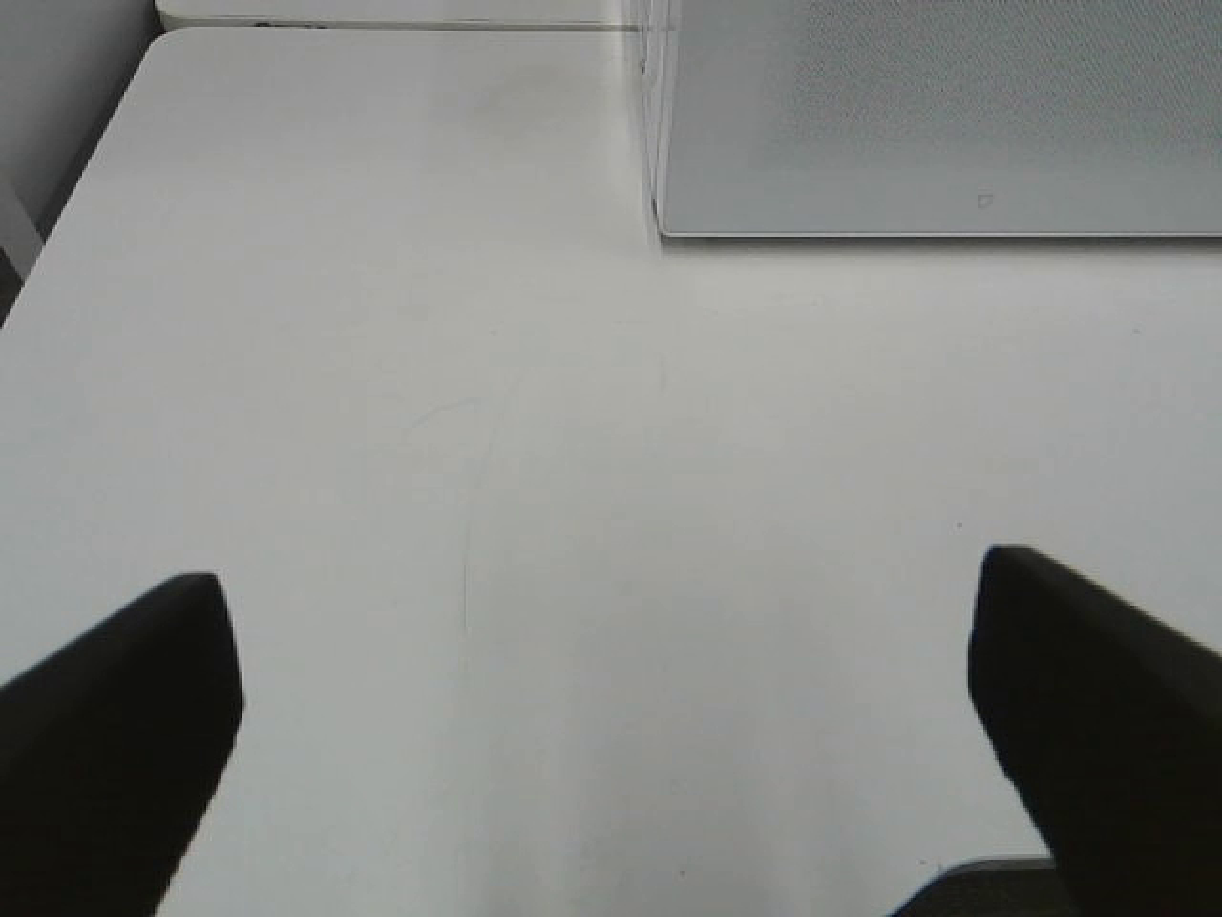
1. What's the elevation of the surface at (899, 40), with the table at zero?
5.0 inches
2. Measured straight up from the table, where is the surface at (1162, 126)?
3.2 inches
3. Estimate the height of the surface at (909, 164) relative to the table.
2.3 inches
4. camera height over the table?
14.2 inches
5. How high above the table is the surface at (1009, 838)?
0.0 inches
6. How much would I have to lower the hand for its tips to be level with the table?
9.7 inches
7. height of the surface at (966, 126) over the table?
3.2 inches
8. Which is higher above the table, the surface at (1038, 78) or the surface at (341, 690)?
the surface at (1038, 78)
